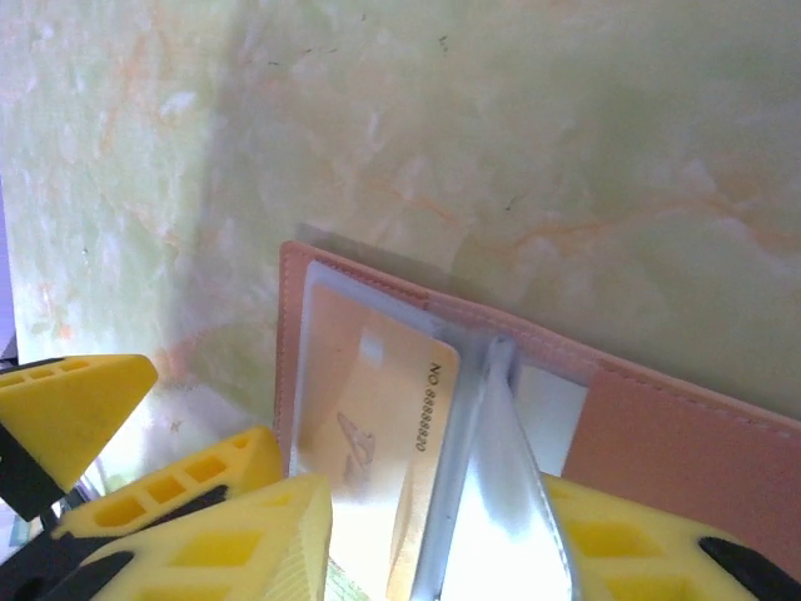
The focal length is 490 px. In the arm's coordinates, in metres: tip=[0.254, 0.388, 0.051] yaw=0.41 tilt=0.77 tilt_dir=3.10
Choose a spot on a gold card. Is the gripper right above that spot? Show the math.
Gold card: pixel (379, 378)
Spot straight below the gripper: (485, 448)
Offset right in the image ≈ -0.036 m
Offset up in the image ≈ 0.010 m
Image right, in the arm's axes = (cos(yaw), sin(yaw)) = (cos(0.41), sin(0.41)) = (0.917, 0.399)
Image up, in the arm's axes = (-sin(yaw), cos(yaw)) = (-0.399, 0.917)
Move = offset right * image right + offset up * image up = -0.036 * (0.917, 0.399) + 0.010 * (-0.399, 0.917) = (-0.037, -0.005) m
New position = tip + move = (0.254, 0.388) + (-0.037, -0.005) = (0.217, 0.383) m
Length of the move = sqrt((-0.037)^2 + (-0.005)^2) = 0.037 m
Lined up (within 0.02 m)? 0.037 >= 0.02, so no
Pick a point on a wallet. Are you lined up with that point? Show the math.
Wallet: pixel (657, 441)
Spot straight below the gripper: (485, 448)
Offset right in the image ≈ 0.034 m
Offset up in the image ≈ 0.008 m
Image right, in the arm's axes = (cos(yaw), sin(yaw)) = (cos(0.41), sin(0.41)) = (0.917, 0.399)
Image up, in the arm's axes = (-sin(yaw), cos(yaw)) = (-0.399, 0.917)
Move = offset right * image right + offset up * image up = 0.034 * (0.917, 0.399) + 0.008 * (-0.399, 0.917) = (0.028, 0.021) m
New position = tip + move = (0.254, 0.388) + (0.028, 0.021) = (0.282, 0.409) m
Length of the move = sqrt(0.028^2 + 0.021^2) = 0.035 m
Lined up (within 0.02 m)? 0.035 >= 0.02, so no
